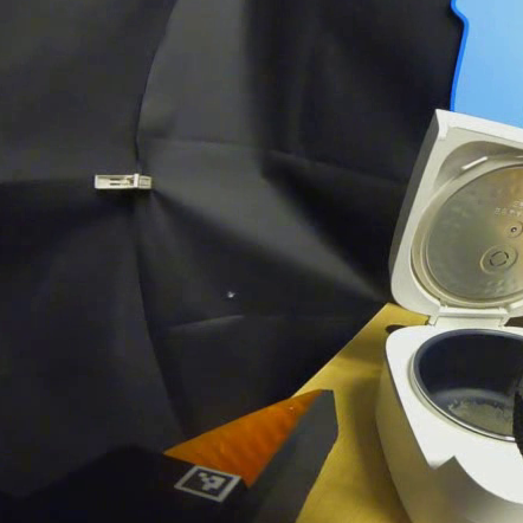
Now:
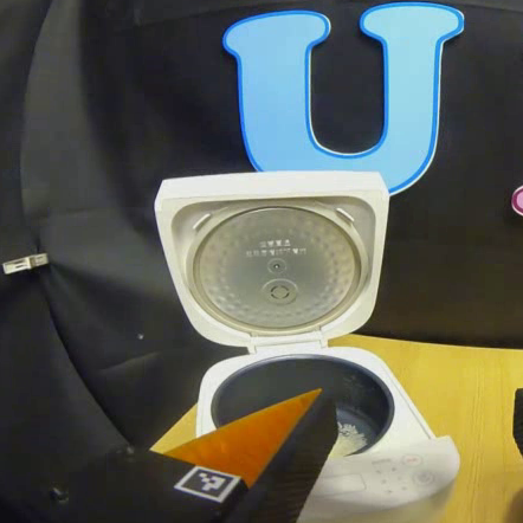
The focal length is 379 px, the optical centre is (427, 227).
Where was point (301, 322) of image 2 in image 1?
[493, 296]
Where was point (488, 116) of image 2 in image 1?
out of view
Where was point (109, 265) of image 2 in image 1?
[222, 208]
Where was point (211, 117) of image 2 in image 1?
[414, 74]
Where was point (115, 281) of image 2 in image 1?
[223, 226]
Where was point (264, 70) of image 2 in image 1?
[492, 42]
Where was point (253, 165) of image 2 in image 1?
hidden
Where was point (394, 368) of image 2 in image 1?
hidden
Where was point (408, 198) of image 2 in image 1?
out of view
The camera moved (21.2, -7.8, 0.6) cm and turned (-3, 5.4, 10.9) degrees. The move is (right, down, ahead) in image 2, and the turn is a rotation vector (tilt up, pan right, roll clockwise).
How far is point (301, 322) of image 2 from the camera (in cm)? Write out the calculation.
Same point in image 1: (493, 296)
Lens distortion: too large to triangulate
Depth: about 45.0 cm
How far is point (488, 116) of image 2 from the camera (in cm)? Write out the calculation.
Same point in image 1: out of view, so can't triangulate
Depth: about 47.1 cm
